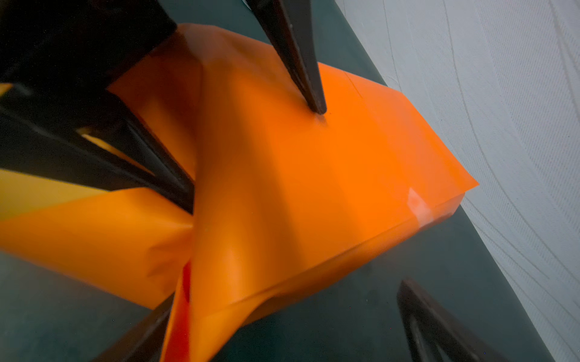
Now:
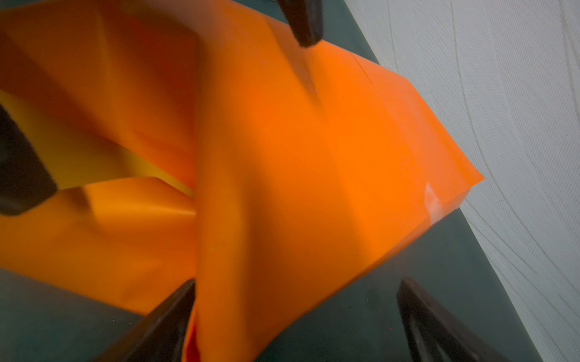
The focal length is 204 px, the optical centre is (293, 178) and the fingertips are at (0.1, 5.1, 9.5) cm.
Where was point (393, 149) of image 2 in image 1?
[386, 157]
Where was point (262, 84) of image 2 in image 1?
[263, 105]
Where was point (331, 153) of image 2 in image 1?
[325, 163]
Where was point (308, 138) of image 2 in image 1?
[304, 150]
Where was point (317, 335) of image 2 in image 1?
[317, 332]
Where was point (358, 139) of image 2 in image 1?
[351, 149]
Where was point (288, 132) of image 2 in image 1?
[286, 146]
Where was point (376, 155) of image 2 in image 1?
[369, 163]
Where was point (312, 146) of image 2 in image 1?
[308, 157]
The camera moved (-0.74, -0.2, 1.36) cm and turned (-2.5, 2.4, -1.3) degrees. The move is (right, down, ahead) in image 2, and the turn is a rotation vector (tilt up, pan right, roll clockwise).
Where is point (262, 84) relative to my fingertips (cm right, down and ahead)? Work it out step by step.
In image 1: (263, 105)
Lens distortion: small
Without the rotation = (263, 105) rotated by (2.5, -2.4, 1.3) degrees = (255, 93)
Disparity in y = 93 - 84 = 9 px, too small to triangulate
Estimated depth ~ 10.0 cm
Right of the camera ~ -1.5 cm
Down from the camera ~ -4.3 cm
From the fingertips = (right, down, depth) - fingertips = (-1.5, -4.3, 10.0) - (0.1, 5.1, 9.5) = (-1.6, -9.4, 0.5) cm
Would the fingertips close on that exact spot? no
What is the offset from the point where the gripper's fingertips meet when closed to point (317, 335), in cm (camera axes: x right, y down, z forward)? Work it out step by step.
In image 1: (317, 332)
Lens distortion: small
Without the rotation = (317, 332) rotated by (2.5, -2.4, 1.3) degrees = (304, 318)
Disparity in y = 318 - 335 = -17 px
Pixels from centre = 318 - 178 = 140 px
Depth = (focal length * move down - pixels from centre * move ahead) / disparity = (204 * (-0.2) - 140 * 1.36) / (-17) = (-40.8 - 190.4) / (-17) = -231.2 / (-17) = 13.6 cm
Right of the camera ~ 1.6 cm
Down from the camera ~ 9.8 cm
From the fingertips = (right, down, depth) - fingertips = (1.6, 9.8, 13.6) - (0.1, 5.1, 9.5) = (1.5, 4.7, 4.1) cm
Would the fingertips close on that exact spot? no
